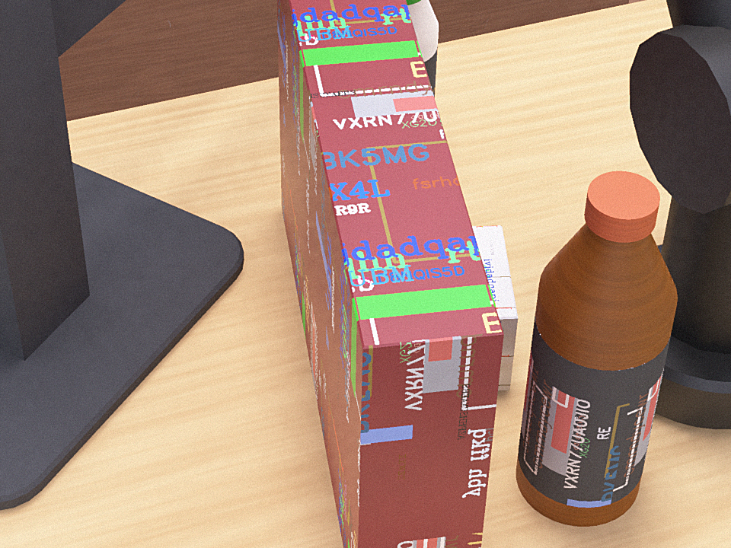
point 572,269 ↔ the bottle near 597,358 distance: 4 centimeters
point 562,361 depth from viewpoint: 76 centimeters
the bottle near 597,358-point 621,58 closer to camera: the bottle near 597,358
